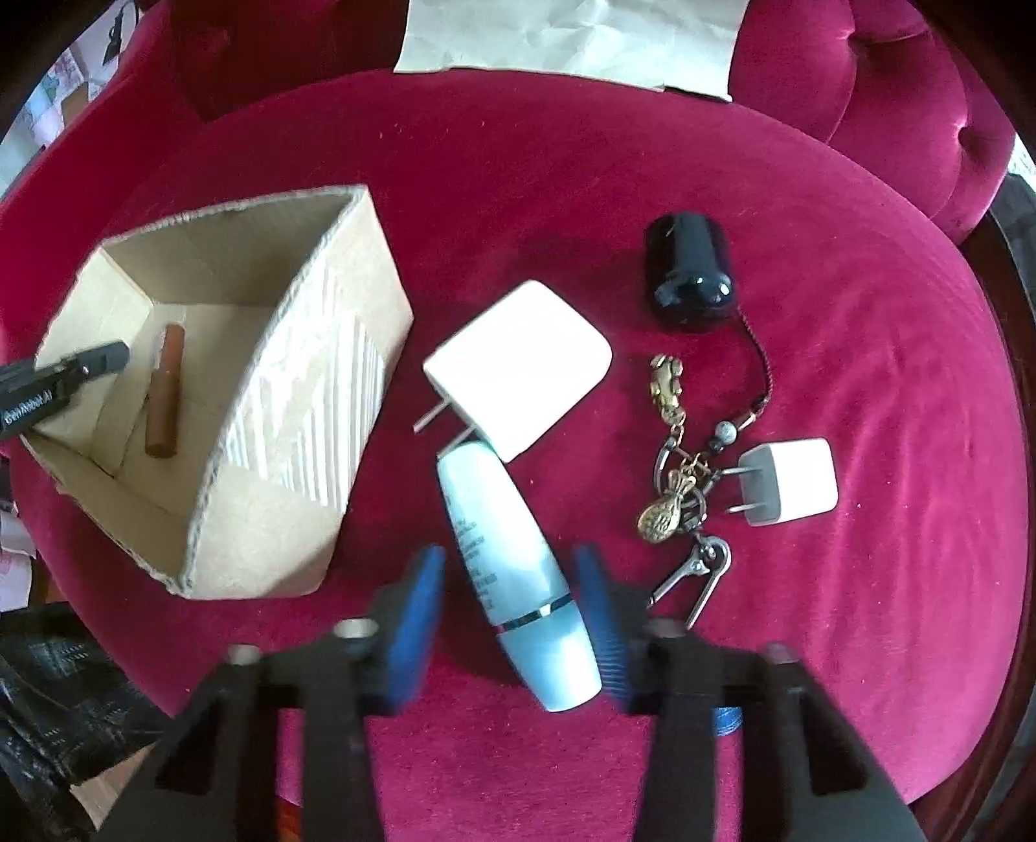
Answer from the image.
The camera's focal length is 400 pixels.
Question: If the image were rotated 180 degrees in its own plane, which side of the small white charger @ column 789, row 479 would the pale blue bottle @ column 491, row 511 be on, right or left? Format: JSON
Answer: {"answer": "right"}

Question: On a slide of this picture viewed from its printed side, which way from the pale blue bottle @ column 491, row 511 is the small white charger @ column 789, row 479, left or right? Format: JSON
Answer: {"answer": "right"}

